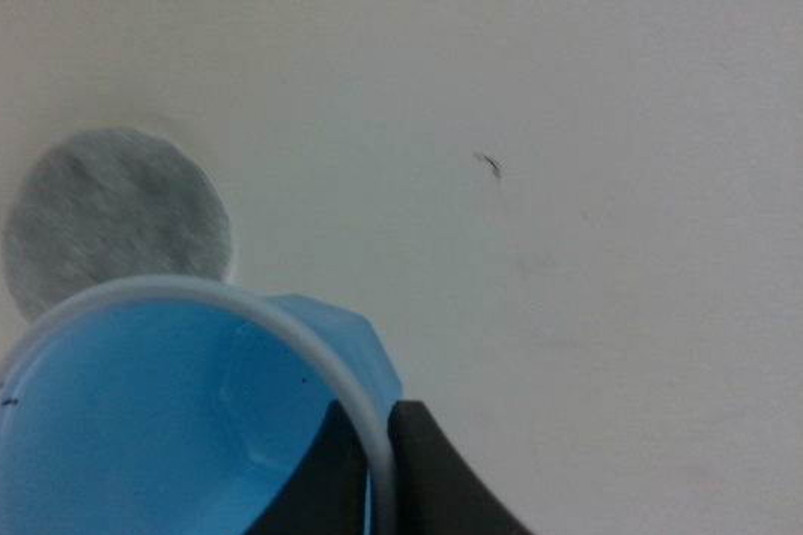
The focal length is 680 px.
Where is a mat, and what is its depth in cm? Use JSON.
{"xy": [115, 218], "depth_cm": 25.0}
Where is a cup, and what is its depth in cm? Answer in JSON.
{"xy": [145, 421], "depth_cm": 15.5}
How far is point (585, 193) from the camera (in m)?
0.261
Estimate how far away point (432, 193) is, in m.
0.257
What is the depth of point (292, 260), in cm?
24.8
